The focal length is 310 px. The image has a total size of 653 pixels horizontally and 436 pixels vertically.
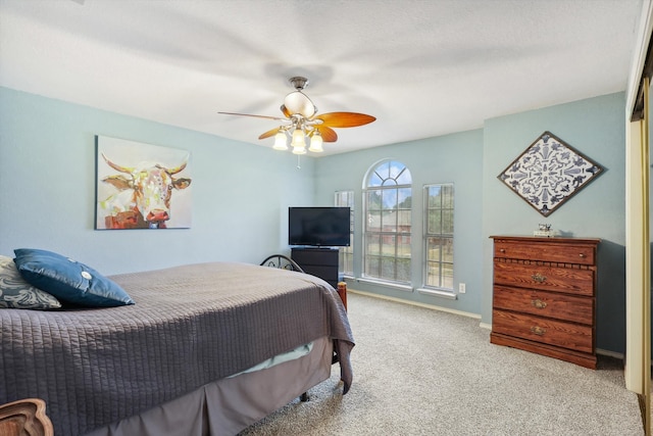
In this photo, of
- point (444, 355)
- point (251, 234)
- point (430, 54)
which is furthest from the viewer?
point (251, 234)

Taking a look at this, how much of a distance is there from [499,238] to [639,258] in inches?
39.2

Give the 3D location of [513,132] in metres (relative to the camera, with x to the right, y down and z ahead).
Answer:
(1.98, -0.91, 3.27)

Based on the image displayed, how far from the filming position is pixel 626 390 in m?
2.20

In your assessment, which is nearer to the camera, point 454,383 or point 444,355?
point 454,383

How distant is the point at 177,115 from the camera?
341 centimetres

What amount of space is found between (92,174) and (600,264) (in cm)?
496

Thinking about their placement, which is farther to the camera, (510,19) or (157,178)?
(157,178)

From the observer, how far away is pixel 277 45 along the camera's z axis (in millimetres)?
1999

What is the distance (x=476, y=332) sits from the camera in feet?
11.0

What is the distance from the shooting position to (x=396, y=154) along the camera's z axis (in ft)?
15.4

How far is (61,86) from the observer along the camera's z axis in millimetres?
2650

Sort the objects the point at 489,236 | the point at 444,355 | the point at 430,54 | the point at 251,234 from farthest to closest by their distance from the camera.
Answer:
the point at 251,234, the point at 489,236, the point at 444,355, the point at 430,54

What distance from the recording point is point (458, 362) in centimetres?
266

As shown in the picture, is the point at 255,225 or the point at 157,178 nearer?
the point at 157,178

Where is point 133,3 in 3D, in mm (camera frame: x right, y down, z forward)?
(-1015, -1125, 1627)

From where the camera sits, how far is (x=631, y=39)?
1909 mm

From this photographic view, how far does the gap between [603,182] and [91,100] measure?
4.83 meters

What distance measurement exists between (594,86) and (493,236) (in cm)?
151

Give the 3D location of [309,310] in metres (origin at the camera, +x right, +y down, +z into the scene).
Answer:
(-0.11, 0.62, 2.07)

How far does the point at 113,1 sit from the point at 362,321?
3.52m

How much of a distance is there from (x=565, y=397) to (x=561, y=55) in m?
2.35

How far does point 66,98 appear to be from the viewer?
2.93 meters
